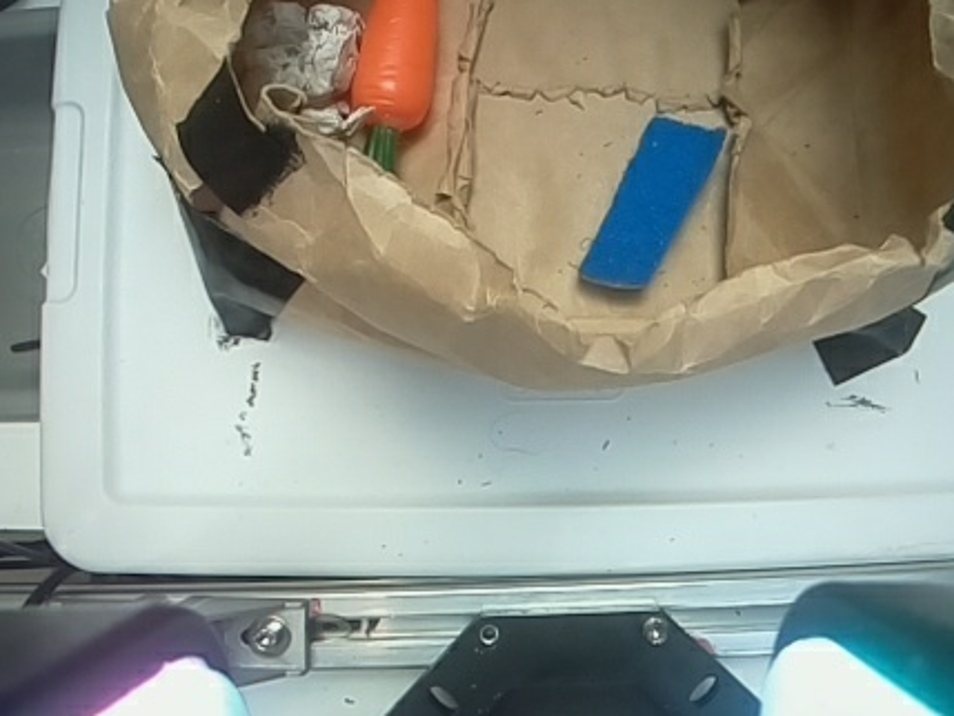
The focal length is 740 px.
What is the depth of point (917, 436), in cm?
28.0
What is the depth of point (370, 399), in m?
0.287
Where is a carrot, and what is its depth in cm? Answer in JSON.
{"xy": [396, 12], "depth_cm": 27.1}
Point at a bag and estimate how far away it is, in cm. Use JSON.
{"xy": [201, 7], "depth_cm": 18.1}
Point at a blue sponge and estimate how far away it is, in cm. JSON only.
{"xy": [654, 203], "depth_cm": 27.4}
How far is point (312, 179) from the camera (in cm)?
16.8
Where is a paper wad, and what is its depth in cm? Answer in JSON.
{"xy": [299, 58], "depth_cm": 26.0}
